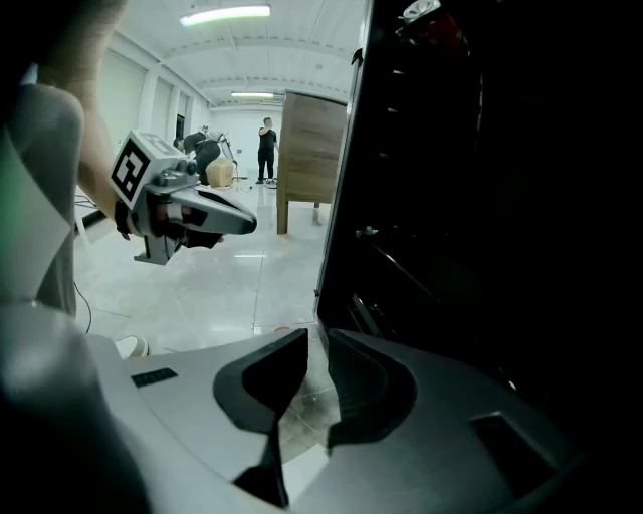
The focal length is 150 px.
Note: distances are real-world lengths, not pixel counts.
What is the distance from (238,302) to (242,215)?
35.7cm

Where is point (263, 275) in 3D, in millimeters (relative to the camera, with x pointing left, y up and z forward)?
(216, -77, 557)

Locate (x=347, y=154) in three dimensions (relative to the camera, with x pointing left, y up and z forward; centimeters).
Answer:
(-3.7, 14.3, 19.2)

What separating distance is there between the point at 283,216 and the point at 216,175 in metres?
3.191

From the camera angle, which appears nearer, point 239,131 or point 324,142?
point 324,142

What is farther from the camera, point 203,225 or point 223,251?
point 223,251

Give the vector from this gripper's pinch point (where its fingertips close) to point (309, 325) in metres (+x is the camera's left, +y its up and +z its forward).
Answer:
(0.023, -0.139, 0.288)

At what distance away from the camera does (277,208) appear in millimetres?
841

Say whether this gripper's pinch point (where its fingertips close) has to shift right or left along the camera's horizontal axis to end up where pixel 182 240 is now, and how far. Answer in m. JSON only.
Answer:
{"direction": "left", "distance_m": 0.198}

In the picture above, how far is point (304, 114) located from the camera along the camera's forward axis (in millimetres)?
599

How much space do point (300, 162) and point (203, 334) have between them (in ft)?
2.715

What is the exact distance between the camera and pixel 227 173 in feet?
10.124

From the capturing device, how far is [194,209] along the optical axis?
0.142 metres

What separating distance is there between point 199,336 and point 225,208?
1.185 ft

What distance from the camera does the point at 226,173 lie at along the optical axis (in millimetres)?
3024

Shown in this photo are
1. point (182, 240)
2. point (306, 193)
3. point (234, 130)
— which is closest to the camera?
point (182, 240)

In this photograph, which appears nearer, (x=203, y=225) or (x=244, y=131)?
(x=203, y=225)

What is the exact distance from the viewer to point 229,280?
507 millimetres

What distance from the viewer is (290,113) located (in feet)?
1.910

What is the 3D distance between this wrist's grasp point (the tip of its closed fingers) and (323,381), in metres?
0.264

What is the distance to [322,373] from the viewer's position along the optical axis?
0.920 feet

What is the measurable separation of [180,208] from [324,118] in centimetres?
82.8

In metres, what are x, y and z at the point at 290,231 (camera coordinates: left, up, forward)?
(0.194, 0.154, 0.973)

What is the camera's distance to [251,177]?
4.860 meters

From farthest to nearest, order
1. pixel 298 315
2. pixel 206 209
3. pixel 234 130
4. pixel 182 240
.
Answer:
1. pixel 234 130
2. pixel 298 315
3. pixel 182 240
4. pixel 206 209

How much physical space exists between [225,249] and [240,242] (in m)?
0.097

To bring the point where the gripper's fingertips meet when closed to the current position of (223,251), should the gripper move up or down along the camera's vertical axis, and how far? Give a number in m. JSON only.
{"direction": "up", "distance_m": 0.071}
